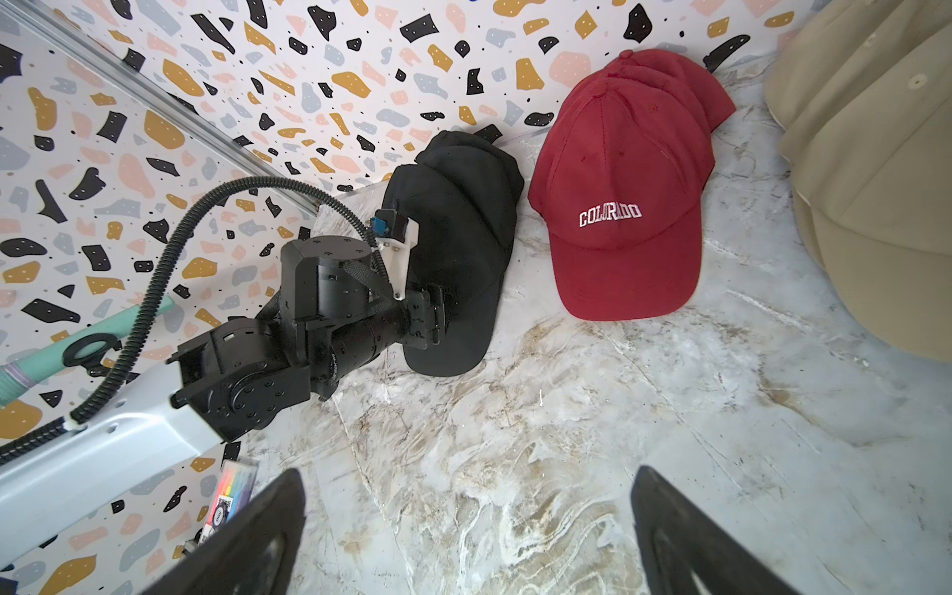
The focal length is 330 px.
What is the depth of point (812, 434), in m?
0.274
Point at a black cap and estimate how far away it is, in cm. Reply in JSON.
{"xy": [457, 193], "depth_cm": 43.7}
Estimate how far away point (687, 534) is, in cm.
7.2
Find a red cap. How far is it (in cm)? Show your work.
Pixel: (626, 157)
Endpoints: (595, 320), (653, 49)
Apparent size = √((653 - 595)² + (320 - 49)²) = 277 px
Actual size ≈ 31.1 cm
Depth = focal length · actual size / apparent size = 330 · 31.1 / 277 = 37.1 cm
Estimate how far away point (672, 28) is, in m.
0.409
